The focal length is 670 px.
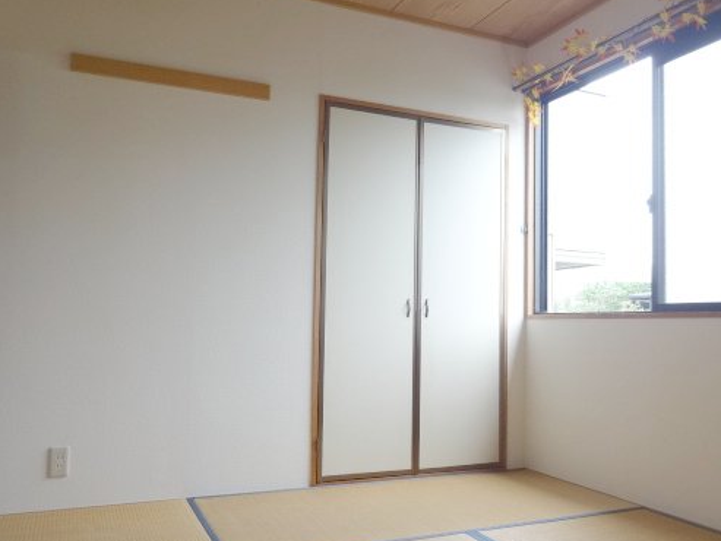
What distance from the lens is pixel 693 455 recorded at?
266 cm

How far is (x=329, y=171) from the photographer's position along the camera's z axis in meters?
3.37

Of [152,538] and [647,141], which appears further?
[647,141]

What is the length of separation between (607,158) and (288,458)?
7.14ft

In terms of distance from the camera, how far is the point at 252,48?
10.8 ft

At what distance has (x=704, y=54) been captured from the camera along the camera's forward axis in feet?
9.36

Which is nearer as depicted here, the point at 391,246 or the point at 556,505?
the point at 556,505

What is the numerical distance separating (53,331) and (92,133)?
2.82 feet

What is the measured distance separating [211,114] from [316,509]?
1.84 meters

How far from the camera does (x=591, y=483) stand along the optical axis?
3189mm

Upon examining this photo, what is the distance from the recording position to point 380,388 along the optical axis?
11.1 ft

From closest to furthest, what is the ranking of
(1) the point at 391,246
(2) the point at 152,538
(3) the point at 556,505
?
(2) the point at 152,538, (3) the point at 556,505, (1) the point at 391,246

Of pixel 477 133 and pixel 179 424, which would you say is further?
pixel 477 133

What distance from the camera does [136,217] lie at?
3.03 meters

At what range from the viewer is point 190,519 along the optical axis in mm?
2697

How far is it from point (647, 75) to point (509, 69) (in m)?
0.88

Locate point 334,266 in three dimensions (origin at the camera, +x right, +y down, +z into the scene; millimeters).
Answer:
(-128, -17, 3352)

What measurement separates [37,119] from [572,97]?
2.63m

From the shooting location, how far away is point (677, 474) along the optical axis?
2.72 metres

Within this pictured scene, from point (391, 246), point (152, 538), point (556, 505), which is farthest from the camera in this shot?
point (391, 246)

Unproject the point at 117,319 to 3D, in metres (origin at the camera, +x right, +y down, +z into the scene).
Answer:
(-1.05, 0.21, 2.98)

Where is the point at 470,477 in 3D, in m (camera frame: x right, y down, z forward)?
(0.57, 1.08, 3.46)

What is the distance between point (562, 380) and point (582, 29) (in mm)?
1815
